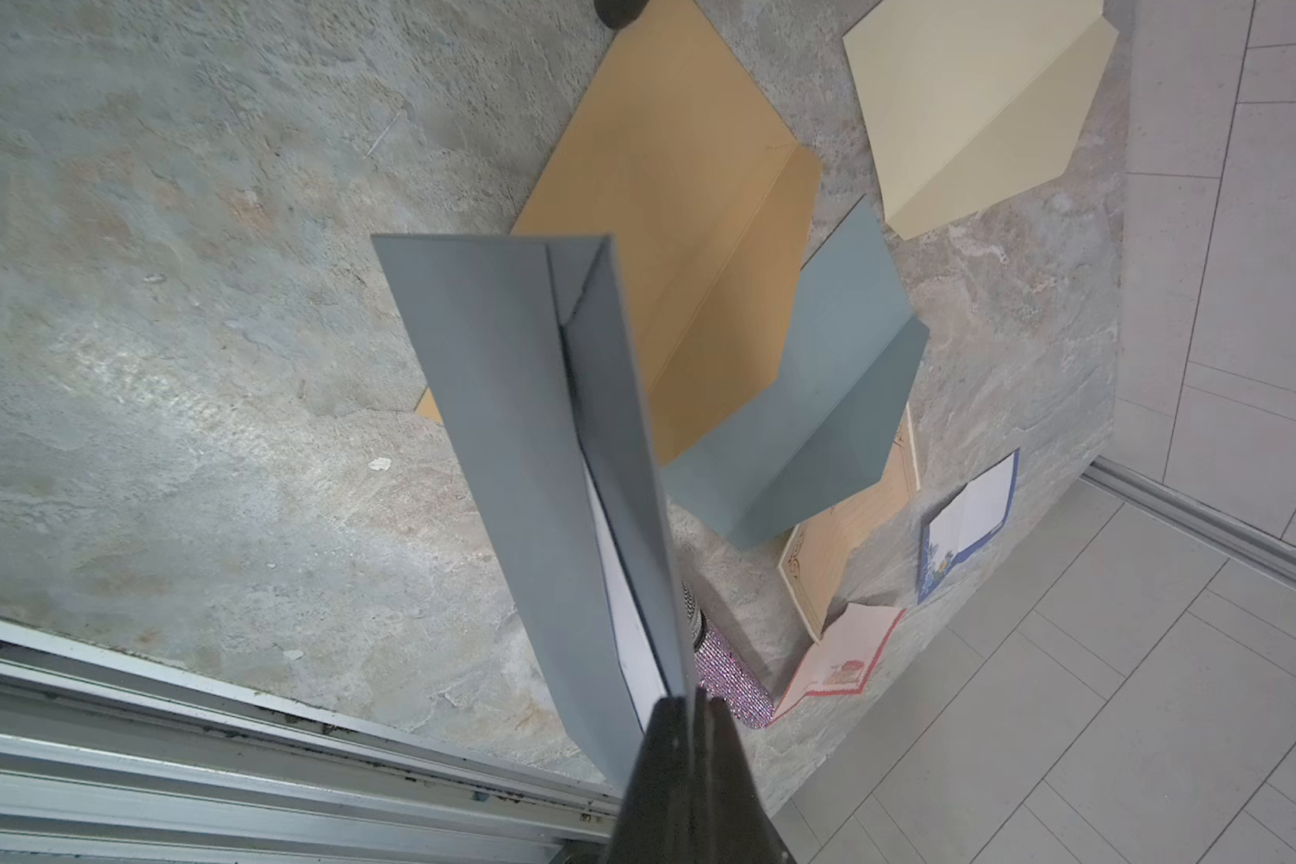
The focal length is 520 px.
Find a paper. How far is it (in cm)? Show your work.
Location: (969, 521)
Edges: (919, 572), (1017, 472)
Size in the image = √((1017 - 919)² + (572 - 472)²) = 140 px
True size ≈ 16.7 cm
Distance from the camera = focal length · true size / size in the image = 520 · 16.7 / 140 = 62.0 cm
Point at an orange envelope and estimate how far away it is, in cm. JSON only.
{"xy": [823, 541], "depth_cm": 45.6}
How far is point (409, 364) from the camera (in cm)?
23.8
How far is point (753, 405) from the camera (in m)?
0.361
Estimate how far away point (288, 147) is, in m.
0.187
